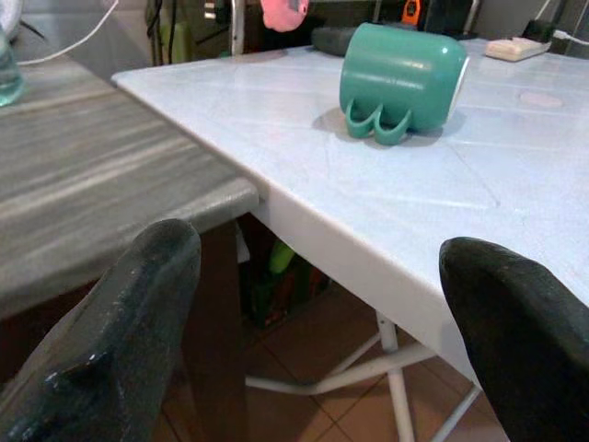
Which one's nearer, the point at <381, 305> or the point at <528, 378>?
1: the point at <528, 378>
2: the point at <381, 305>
1

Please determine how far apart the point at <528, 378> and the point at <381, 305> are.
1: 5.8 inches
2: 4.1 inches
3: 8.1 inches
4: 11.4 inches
1

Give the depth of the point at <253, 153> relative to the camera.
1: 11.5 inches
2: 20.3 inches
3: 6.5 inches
1

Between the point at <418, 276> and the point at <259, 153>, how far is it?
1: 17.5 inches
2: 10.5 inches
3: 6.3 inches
3

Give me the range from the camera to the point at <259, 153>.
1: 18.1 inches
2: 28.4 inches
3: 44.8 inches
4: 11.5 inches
4

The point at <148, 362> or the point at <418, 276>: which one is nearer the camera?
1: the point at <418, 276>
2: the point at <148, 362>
2

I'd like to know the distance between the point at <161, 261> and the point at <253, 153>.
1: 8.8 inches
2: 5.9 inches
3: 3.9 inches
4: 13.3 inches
1

